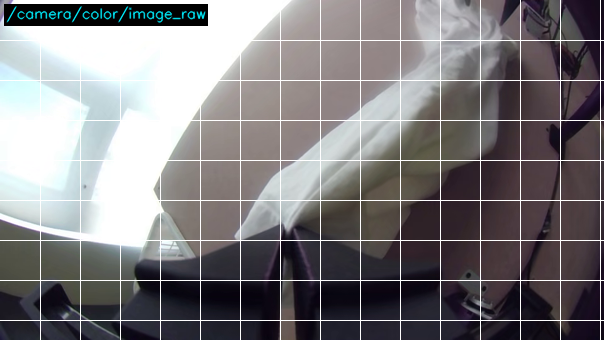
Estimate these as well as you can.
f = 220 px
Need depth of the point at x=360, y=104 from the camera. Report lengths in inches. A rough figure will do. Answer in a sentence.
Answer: The camera sees the point at x=360, y=104 at a depth of 13 inches.
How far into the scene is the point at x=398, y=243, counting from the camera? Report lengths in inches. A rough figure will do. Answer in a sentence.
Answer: The distance from the camera to the point at x=398, y=243 comes out to 10 inches.
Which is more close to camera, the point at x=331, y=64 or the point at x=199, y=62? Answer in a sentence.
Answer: Between the point at x=331, y=64 and the point at x=199, y=62, the lens is nearest to the point at x=331, y=64.
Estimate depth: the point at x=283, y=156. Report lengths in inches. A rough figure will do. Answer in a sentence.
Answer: The camera sees the point at x=283, y=156 at a depth of 15 inches.
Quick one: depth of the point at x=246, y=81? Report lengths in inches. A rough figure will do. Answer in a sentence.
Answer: The estimated depth of the point at x=246, y=81 from the camera is 18 inches.
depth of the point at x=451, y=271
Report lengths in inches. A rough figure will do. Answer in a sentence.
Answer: The point at x=451, y=271 is at a depth of 8 inches.
